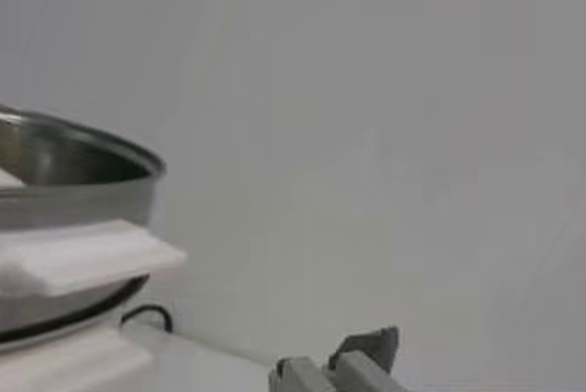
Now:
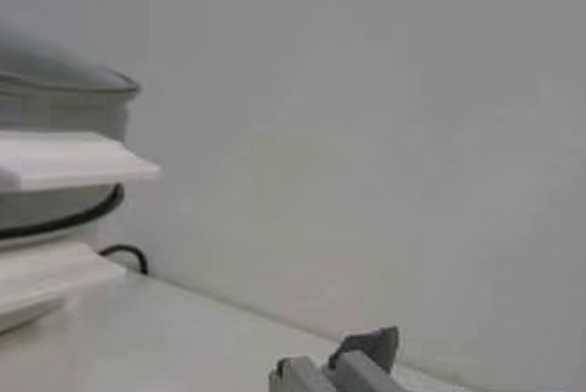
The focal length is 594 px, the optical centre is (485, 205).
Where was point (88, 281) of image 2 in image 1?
[118, 371]
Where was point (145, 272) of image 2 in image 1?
[170, 331]
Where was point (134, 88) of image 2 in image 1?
[160, 167]
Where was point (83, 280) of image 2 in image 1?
[112, 370]
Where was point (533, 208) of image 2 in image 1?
[556, 260]
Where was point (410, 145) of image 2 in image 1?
[430, 199]
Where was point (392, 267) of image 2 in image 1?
[415, 321]
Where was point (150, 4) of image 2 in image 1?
[174, 65]
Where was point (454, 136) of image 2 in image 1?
[475, 189]
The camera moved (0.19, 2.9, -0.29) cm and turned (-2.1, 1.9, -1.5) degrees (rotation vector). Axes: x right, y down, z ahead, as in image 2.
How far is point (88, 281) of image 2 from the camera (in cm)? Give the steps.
Match in image 1: (118, 371)
Lens distortion: small
Corrected for the turn = (118, 371) rotated by (2.1, -1.9, 1.5) degrees = (90, 341)
Disparity in y = 341 - 281 = 60 px
Pixels from centre = 341 - 205 = 136 px
Depth = (focal length * move down - pixels from centre * move ahead) / disparity = (594 * 2.9 - 136 * (-0.29)) / 60 = (1722.6 - (-39.44)) / 60 = 1762.04 / 60 = 29.4 cm
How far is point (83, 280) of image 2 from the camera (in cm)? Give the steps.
Match in image 1: (112, 370)
Lens distortion: small
Corrected for the turn = (112, 370) rotated by (2.1, -1.9, 1.5) degrees = (84, 340)
Disparity in y = 340 - 280 = 60 px
Pixels from centre = 340 - 205 = 135 px
Depth = (focal length * move down - pixels from centre * move ahead) / disparity = (594 * 2.9 - 135 * (-0.29)) / 60 = (1722.6 - (-39.15)) / 60 = 1761.75 / 60 = 29.4 cm
